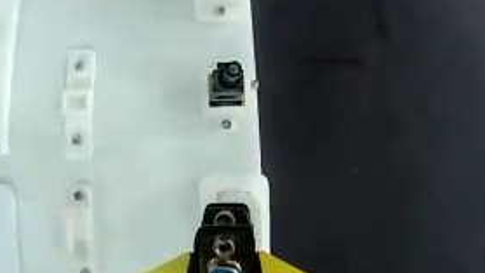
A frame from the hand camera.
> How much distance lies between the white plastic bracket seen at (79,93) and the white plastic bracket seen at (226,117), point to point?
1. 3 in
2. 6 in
1
